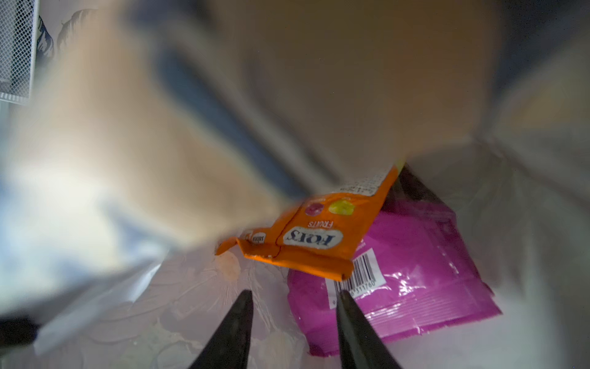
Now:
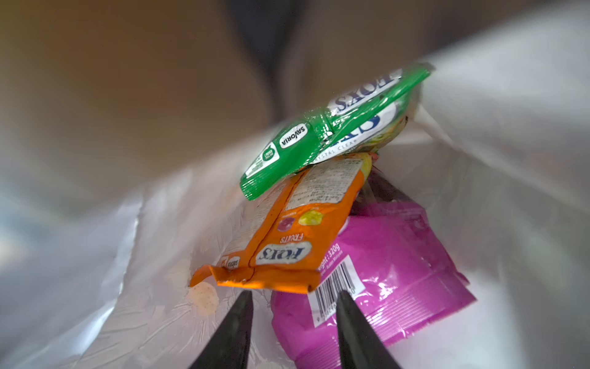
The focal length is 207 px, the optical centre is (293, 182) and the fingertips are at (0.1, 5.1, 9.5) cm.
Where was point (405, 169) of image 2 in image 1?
[438, 169]
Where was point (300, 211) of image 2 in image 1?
[330, 198]
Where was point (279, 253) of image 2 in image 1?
[308, 237]
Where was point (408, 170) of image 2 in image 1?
[439, 170]
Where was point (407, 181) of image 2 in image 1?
[436, 182]
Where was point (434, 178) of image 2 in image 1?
[467, 182]
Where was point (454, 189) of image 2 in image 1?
[491, 196]
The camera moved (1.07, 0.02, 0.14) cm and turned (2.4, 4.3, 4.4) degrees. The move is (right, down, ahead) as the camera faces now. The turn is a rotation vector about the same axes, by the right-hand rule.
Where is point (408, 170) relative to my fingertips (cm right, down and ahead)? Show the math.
Same point in image 1: (439, 170)
Lens distortion: small
Without the rotation = (439, 170) rotated by (-2.4, -4.3, -4.4) degrees = (416, 169)
Disparity in x = 416 - 408 = 8 px, too small to triangulate
Depth by eye: about 24.0 cm
Right of the camera = (x - centre x) * depth / focal length = (408 - 293) * 24.0 / 207 = 13.3 cm
Down from the camera = (y - centre y) * depth / focal length = (170 - 182) * 24.0 / 207 = -1.4 cm
From the fingertips = (right, down, depth) - fingertips = (13.3, -1.4, 24.0) - (0.1, 5.1, 9.5) = (13.2, -6.5, 14.5) cm
Is that point where the fingertips would close? no
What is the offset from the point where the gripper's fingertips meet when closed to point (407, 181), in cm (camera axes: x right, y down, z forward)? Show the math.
Same point in image 1: (436, 182)
Lens distortion: small
Without the rotation = (436, 182) rotated by (-2.4, -4.3, -4.4) degrees = (414, 181)
Disparity in x = 414 - 407 = 7 px, too small to triangulate
Depth by eye: about 24.0 cm
Right of the camera = (x - centre x) * depth / focal length = (407 - 293) * 24.0 / 207 = 13.2 cm
Down from the camera = (y - centre y) * depth / focal length = (181 - 182) * 24.0 / 207 = -0.1 cm
From the fingertips = (right, down, depth) - fingertips = (13.2, -0.1, 24.0) - (0.1, 5.1, 9.5) = (13.1, -5.2, 14.5) cm
Is that point where the fingertips would close? no
